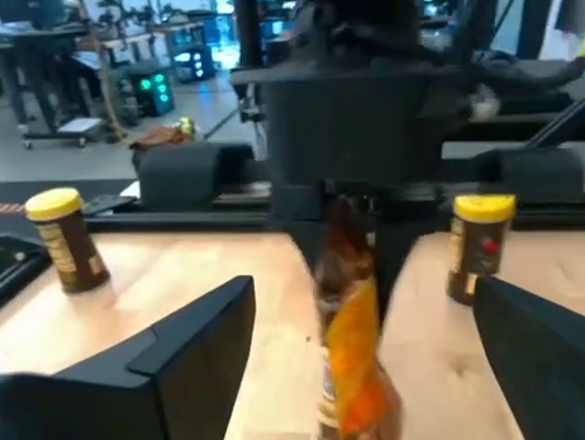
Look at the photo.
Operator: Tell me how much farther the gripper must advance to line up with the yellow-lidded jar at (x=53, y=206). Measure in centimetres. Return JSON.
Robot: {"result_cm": 28.9}
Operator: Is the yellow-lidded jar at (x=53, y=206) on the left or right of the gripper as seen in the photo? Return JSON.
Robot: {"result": "left"}
